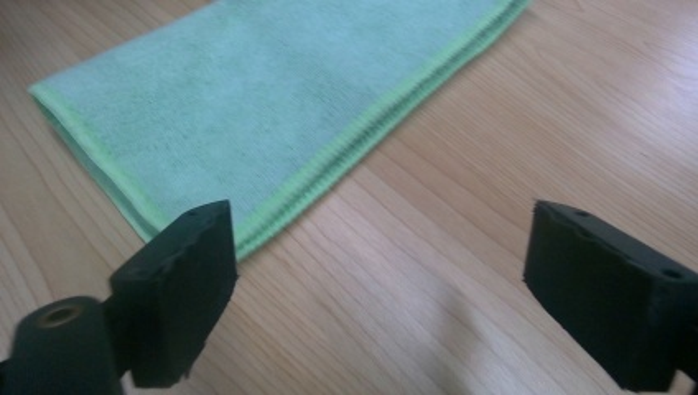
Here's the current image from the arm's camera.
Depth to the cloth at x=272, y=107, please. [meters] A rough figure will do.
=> 0.17
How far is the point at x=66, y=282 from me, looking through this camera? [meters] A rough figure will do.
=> 0.13
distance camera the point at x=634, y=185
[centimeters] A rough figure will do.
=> 15
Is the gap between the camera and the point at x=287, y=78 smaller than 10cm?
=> No.
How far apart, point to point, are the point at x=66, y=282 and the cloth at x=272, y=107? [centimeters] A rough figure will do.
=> 11
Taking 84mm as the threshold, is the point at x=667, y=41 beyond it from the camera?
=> Yes.
